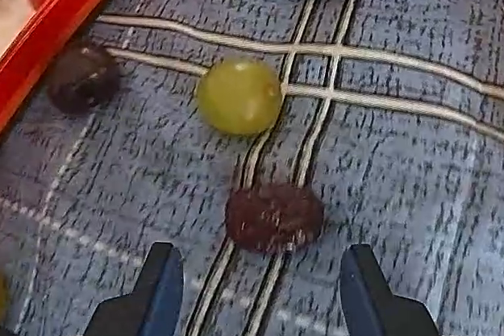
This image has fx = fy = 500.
How long is the dark red date located at 274,218 from one end to the other (cm)?
Approx. 2.8 centimetres.
Estimate the distance between the camera and the dark red date located at 274,218. Give it in cm.
Approx. 13.4 centimetres.
Measure the width of the dark red date located at 274,218 from the image. Give it in cm.
Approx. 2.0 centimetres.
